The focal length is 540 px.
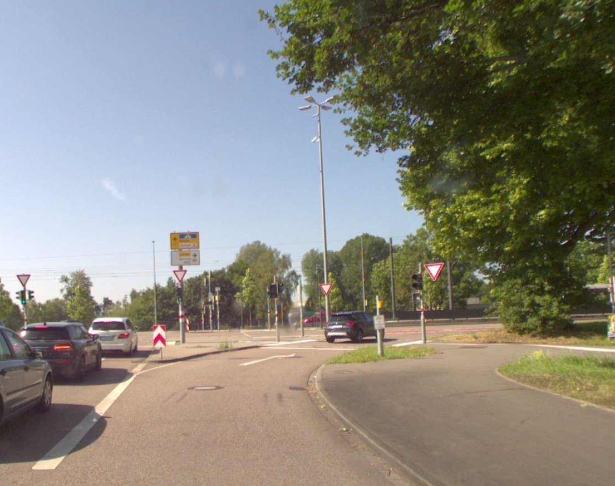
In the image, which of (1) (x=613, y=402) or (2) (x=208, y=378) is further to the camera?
(2) (x=208, y=378)

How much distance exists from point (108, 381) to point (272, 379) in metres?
3.97

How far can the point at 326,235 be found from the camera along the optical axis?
34.4 m

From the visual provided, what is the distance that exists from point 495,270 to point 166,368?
1937 centimetres

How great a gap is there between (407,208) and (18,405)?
9187 mm

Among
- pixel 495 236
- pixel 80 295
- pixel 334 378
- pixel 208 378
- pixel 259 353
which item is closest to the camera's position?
pixel 334 378

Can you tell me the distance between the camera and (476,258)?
102ft

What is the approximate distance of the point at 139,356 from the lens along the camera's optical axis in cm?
2004

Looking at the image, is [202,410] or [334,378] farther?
[334,378]

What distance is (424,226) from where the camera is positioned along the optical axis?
1166 inches

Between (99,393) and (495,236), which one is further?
(495,236)

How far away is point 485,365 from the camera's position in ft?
45.8

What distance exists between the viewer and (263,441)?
634 centimetres

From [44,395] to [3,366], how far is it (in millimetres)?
2030

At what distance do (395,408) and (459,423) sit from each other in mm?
1221

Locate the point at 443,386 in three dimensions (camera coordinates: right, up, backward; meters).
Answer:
(2.24, -2.47, -9.91)

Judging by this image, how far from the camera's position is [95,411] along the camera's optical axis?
8064 millimetres

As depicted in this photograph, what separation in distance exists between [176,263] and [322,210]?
9773 millimetres

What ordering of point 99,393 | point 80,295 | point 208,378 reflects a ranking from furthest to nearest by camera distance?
point 80,295 > point 208,378 > point 99,393

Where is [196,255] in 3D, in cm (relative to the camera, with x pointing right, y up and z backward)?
(-638, -66, -3013)

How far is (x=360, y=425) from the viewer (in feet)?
22.9

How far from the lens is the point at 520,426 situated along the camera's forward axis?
6.58m

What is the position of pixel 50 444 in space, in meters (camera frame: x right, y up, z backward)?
(-3.04, -2.35, -5.73)
